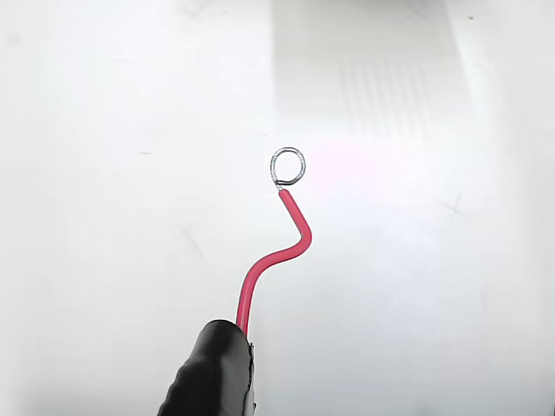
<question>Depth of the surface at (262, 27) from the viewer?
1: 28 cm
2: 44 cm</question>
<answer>1</answer>
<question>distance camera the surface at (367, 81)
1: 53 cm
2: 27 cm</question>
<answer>2</answer>
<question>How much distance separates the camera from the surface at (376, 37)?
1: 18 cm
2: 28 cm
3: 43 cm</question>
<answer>2</answer>
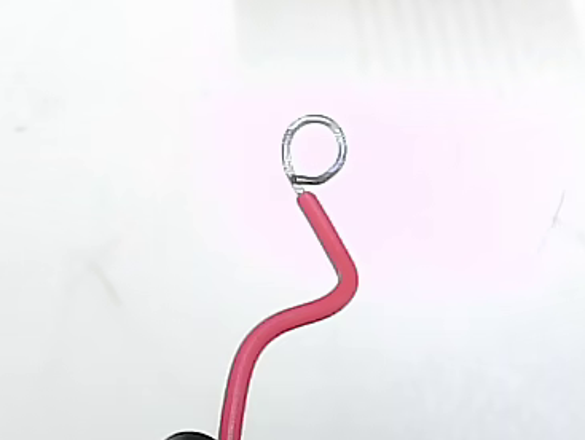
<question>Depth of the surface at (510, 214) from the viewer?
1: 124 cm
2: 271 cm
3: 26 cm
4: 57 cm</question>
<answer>3</answer>
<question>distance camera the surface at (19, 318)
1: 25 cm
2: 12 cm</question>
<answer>1</answer>
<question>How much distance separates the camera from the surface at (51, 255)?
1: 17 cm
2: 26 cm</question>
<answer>2</answer>
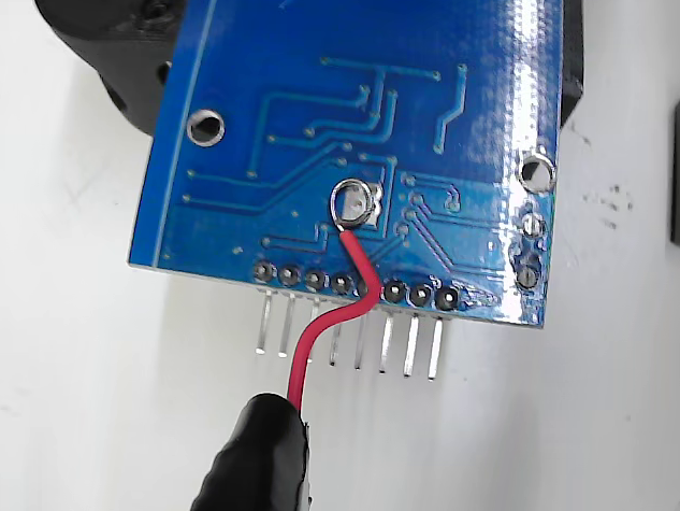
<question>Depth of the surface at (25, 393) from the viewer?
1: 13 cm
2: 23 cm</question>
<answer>2</answer>
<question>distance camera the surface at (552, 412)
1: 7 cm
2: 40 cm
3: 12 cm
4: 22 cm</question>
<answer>4</answer>
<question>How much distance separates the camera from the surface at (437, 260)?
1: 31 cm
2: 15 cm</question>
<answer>2</answer>
